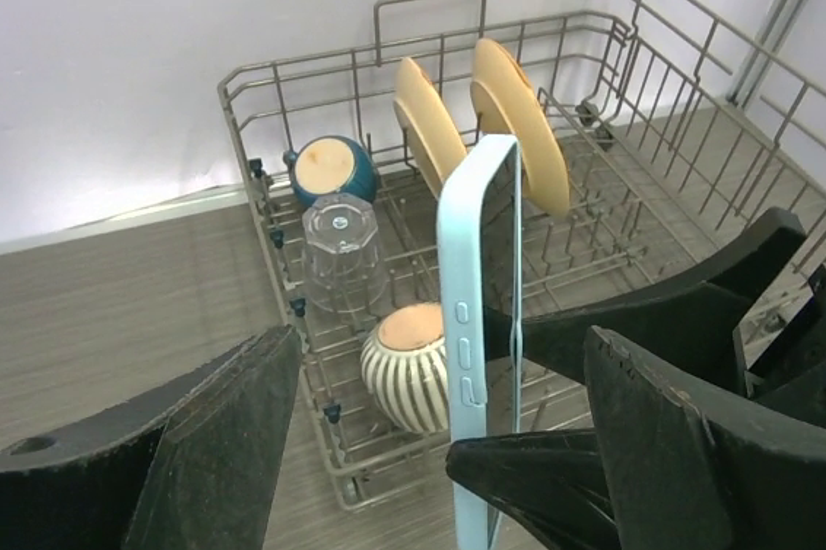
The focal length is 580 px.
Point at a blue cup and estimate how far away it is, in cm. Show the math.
Location: (333, 165)
Edges: (288, 173), (373, 167)
Apparent size = sqrt((373 - 288)^2 + (173 - 167)^2) = 85 px
Real size ≈ 8.4 cm
Depth = focal length * real size / apparent size = 580 * 8.4 / 85 = 57.3 cm
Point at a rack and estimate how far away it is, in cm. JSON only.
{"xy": [674, 169], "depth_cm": 77.5}
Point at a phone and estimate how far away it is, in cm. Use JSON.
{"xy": [479, 199], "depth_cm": 16.0}
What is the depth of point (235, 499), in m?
0.106
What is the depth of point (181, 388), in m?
0.099
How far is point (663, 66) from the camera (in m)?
0.821
